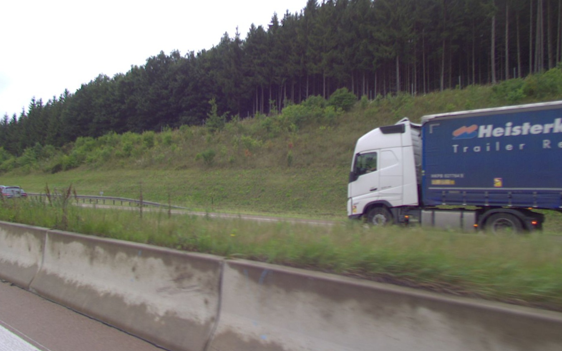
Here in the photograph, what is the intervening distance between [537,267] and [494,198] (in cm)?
1124

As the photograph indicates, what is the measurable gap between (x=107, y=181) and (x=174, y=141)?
12.7 meters

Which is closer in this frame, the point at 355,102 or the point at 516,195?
the point at 516,195

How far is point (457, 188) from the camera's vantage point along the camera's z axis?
13544 mm

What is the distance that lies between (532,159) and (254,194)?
24827 millimetres

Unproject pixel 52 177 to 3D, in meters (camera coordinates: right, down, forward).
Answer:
(-38.86, 0.39, 67.61)

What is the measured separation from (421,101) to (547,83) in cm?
1109

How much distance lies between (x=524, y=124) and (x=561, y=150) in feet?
3.70

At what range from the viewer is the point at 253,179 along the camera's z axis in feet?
127

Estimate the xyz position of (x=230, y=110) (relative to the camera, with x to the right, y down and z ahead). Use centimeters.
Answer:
(-877, -1088, 7074)

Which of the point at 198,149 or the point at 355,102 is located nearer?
the point at 355,102

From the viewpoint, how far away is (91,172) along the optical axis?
62385 mm

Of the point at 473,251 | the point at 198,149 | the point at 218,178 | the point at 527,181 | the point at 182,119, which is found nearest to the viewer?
the point at 473,251

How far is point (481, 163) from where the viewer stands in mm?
13207

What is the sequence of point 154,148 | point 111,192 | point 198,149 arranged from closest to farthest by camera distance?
1. point 111,192
2. point 198,149
3. point 154,148

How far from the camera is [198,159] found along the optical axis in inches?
1953

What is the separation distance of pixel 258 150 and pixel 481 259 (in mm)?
43580

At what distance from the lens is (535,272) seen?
247 centimetres

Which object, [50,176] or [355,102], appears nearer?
[355,102]

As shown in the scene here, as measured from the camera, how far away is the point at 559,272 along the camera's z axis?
240cm

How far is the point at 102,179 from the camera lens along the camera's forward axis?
56.0 m

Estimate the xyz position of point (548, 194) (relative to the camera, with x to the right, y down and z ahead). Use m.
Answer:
(7.27, 0.52, 12.13)

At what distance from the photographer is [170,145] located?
2377 inches
